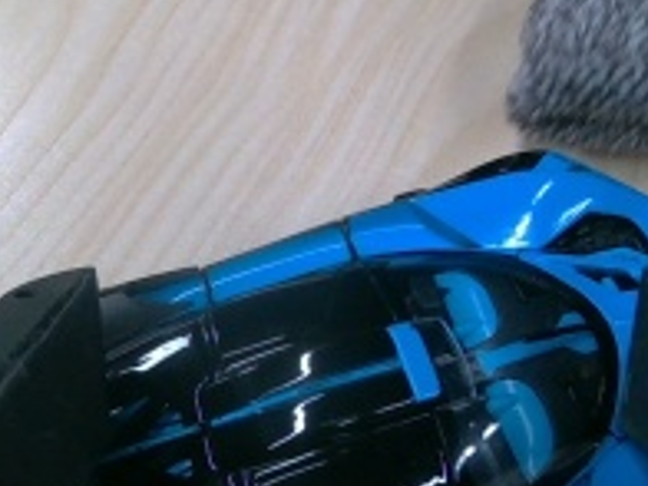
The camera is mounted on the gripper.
- Could you check if the point at (x=279, y=424) is closer to the camera than 4cm?
Options: No | Yes
- No
- Tell me the distance from the viewpoint to the blue toy car at (x=375, y=418).
Options: 4.6cm | 9.3cm
- 9.3cm
- Measured from the camera, is the point at (x=583, y=398) farther than the point at (x=401, y=47)?
Options: Yes | No
- No
- What's the camera depth reading for the point at (x=209, y=252)?
Options: 14.8cm | 7.1cm
- 14.8cm
- The point at (x=176, y=120) closer than the point at (x=272, y=269)?
Options: Yes | No
- No
- Find the distance between the point at (x=104, y=180) and the camera.
Options: 33.7cm | 7.5cm | 15.9cm
- 15.9cm
